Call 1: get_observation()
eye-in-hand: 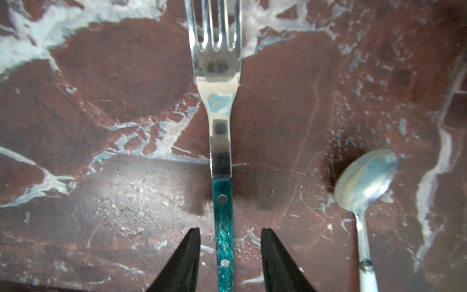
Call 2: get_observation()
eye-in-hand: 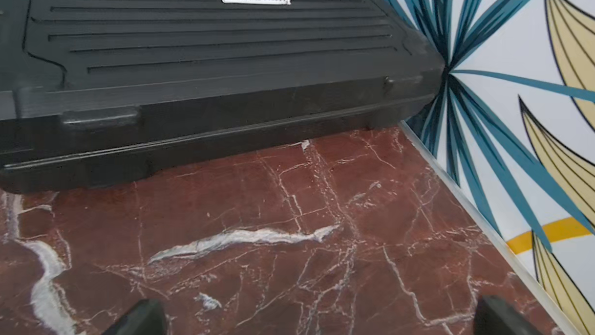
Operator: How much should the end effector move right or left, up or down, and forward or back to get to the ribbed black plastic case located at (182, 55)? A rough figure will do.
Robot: 10 centimetres to the left, then 3 centimetres up, then 16 centimetres forward
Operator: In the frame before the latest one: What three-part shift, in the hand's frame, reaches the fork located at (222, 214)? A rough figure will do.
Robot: 1 centimetre to the left, then 1 centimetre up, then 1 centimetre forward
